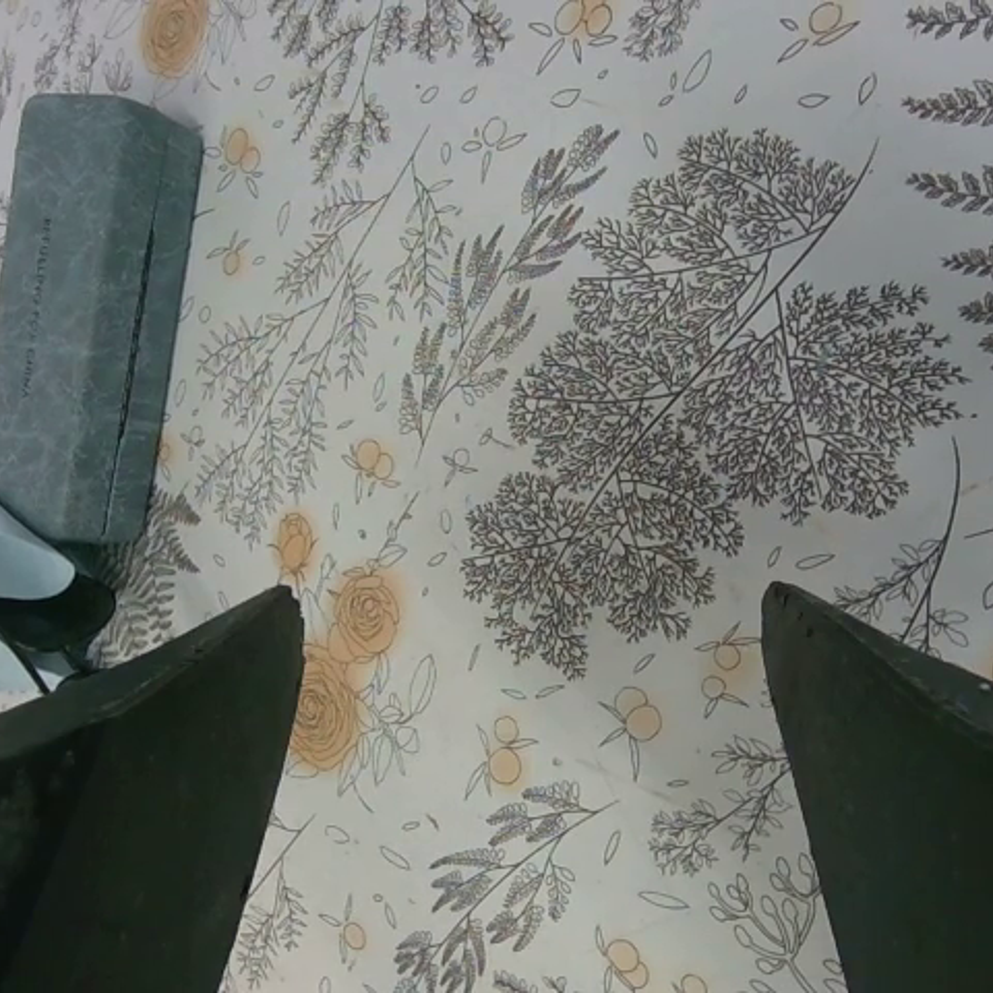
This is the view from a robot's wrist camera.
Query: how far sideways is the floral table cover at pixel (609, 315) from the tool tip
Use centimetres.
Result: My estimate is 2.2 cm right.
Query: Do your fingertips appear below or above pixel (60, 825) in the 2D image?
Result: The fingertips appear above pixel (60, 825) in the 2D image.
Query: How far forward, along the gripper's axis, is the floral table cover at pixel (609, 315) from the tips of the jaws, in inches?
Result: About 4.0 in, forward only.
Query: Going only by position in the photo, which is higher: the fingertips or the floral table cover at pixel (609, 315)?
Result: In the photo, the floral table cover at pixel (609, 315) appears higher than the fingertips.
